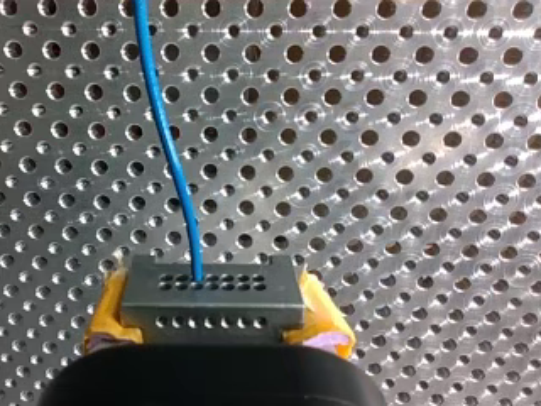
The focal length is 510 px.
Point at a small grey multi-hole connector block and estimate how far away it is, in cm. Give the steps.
Pixel: (235, 308)
Endpoints: (124, 299), (301, 299)
Size in the image = 301 - 124 = 177 px
Real size ≈ 4.0 cm
Distance from the camera = focal length × real size / size in the image = 510 × 4.0 / 177 = 11.5 cm
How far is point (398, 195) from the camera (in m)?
0.267
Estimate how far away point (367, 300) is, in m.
0.292
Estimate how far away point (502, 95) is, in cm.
24.5
